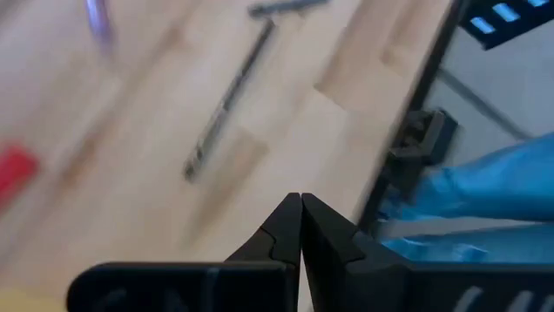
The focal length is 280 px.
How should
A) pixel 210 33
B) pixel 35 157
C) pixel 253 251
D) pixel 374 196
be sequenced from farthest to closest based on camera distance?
1. pixel 374 196
2. pixel 210 33
3. pixel 35 157
4. pixel 253 251

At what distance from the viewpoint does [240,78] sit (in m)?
0.25

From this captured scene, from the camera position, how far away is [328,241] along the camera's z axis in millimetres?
67

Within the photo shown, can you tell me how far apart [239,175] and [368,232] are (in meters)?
0.13

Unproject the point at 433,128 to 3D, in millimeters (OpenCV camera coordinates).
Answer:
(130, -23, 232)

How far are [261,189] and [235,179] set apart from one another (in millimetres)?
24

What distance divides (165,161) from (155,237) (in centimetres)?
5.8

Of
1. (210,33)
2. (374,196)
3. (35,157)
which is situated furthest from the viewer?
(374,196)

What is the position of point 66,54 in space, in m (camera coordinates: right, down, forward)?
(-0.158, -0.076, 0.211)

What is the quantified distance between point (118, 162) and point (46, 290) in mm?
95

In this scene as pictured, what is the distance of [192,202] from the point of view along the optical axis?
0.727ft

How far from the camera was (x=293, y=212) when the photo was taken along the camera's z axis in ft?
0.28

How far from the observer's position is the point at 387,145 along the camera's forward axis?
0.28 m

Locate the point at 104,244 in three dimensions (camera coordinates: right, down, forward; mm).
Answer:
(-123, 63, 200)

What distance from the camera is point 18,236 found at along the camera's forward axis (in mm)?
187

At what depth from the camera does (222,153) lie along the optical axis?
0.23 metres

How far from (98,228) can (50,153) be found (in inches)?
2.48

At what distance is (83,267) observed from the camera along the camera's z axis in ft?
0.64

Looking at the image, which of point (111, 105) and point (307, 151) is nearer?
point (111, 105)

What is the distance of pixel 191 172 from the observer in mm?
225

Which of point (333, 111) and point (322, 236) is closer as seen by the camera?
point (322, 236)

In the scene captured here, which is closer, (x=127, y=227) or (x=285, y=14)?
(x=127, y=227)
